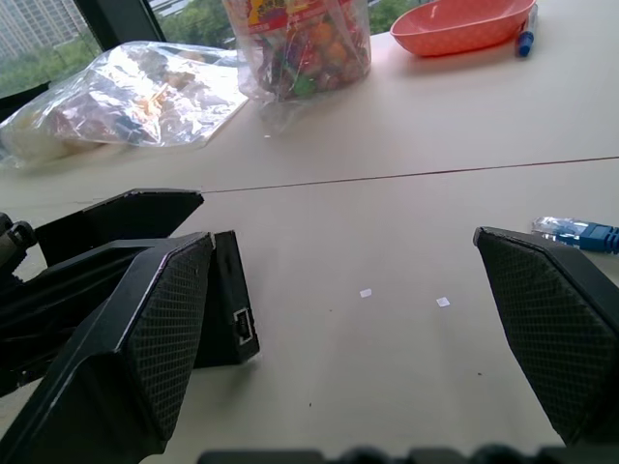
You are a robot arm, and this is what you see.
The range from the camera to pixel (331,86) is 41 cm.
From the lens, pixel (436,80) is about 34 cm away.
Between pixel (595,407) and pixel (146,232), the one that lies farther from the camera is pixel (146,232).
